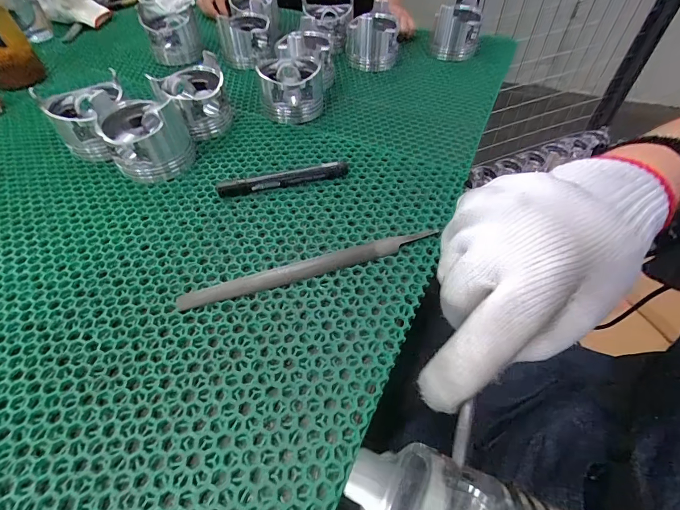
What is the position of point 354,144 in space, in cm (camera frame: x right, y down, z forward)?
(1.9, -13.8, 44.5)

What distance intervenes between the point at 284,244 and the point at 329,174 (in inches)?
4.11

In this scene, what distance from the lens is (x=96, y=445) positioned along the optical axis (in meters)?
0.236

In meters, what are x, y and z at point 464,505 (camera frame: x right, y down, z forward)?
(0.046, 0.092, 0.130)

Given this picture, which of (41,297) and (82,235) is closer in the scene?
(41,297)

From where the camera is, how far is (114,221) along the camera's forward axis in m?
0.364

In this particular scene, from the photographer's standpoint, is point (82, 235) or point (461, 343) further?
point (82, 235)

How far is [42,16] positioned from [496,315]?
885 mm

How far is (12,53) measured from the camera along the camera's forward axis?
512mm

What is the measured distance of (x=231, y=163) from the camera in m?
0.422

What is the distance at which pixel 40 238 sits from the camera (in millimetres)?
350

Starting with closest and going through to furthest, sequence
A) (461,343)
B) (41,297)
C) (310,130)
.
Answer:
(461,343), (41,297), (310,130)

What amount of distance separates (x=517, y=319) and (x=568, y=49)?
1066 mm

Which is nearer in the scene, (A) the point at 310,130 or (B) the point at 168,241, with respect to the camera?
(B) the point at 168,241

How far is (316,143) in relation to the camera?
44.6 cm

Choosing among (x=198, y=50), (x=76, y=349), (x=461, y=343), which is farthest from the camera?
(x=198, y=50)

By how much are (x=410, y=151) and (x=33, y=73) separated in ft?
1.920

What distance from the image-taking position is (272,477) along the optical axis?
225 mm

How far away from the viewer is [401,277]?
0.318m

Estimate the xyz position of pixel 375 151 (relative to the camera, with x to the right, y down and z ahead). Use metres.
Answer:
(0.043, -0.126, 0.431)

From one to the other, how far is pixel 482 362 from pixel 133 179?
1.351ft

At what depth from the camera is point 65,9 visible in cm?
66.3

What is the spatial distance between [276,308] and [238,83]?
41.7cm
